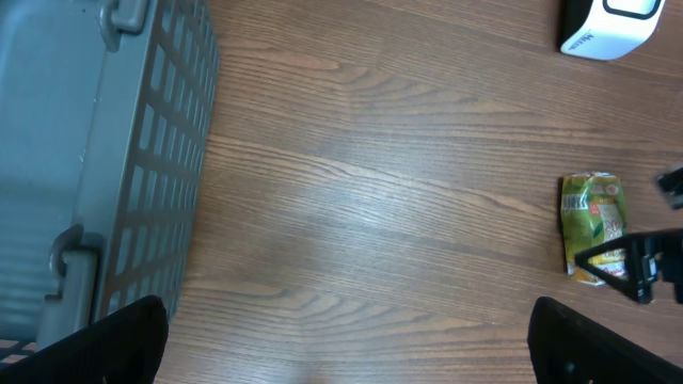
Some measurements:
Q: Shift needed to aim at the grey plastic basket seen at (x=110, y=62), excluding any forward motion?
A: left 0.117 metres, then up 0.055 metres
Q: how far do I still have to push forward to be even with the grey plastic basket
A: approx. 0.113 metres
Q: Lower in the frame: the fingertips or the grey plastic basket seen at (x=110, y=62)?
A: the fingertips
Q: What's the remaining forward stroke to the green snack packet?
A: approx. 0.302 metres
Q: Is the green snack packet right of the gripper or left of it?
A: right
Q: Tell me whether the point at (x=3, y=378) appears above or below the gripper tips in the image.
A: below
